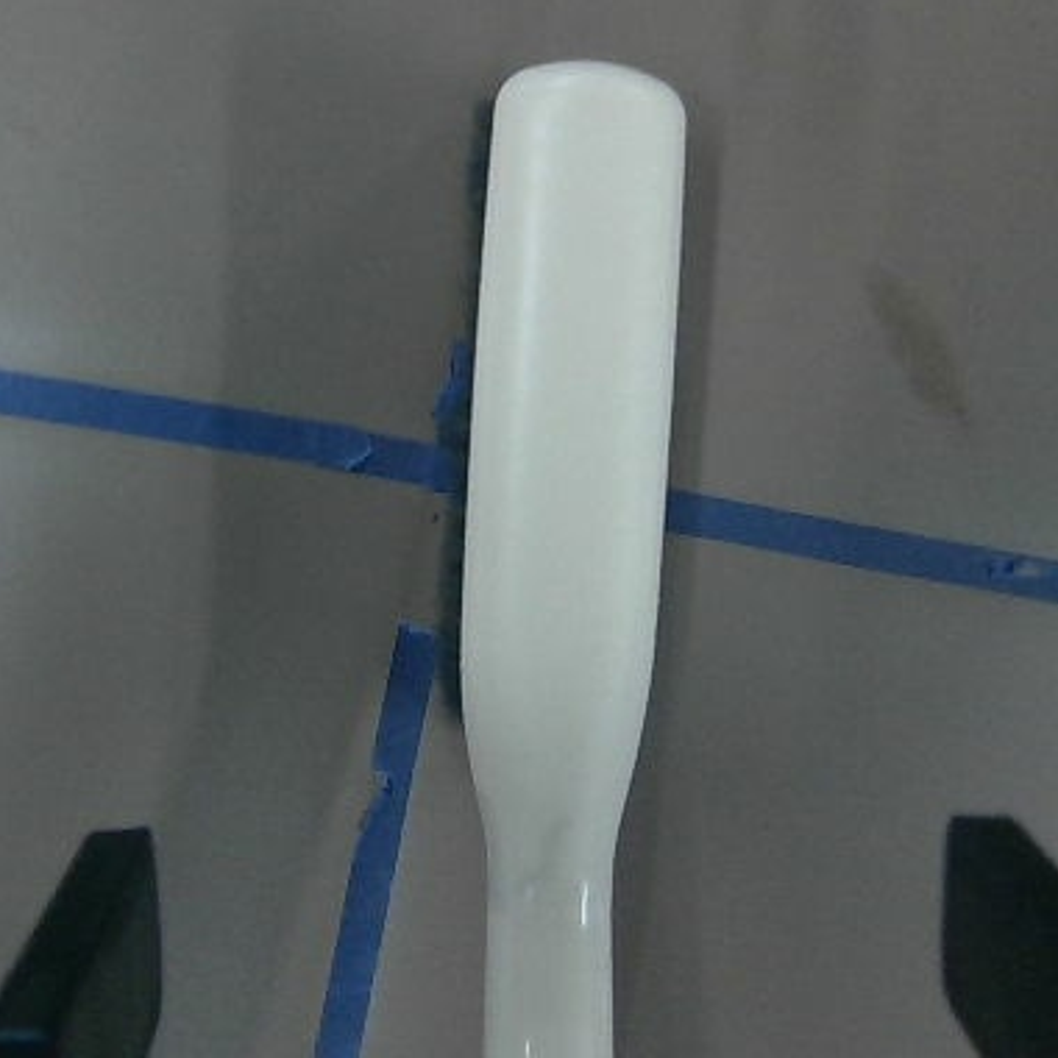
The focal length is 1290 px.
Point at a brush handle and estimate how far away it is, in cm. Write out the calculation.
Position in the image: (566, 480)
Opposite edges: (466, 555), (658, 566)
Apparent span = √((658 - 466)² + (566 - 555)²) = 192 px
Actual span ≈ 3.7 cm
Distance = focal length × actual span / apparent span = 1290 × 3.7 / 192 = 24.9 cm
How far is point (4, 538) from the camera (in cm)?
28.7
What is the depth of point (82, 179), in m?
0.290
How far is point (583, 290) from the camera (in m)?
0.244
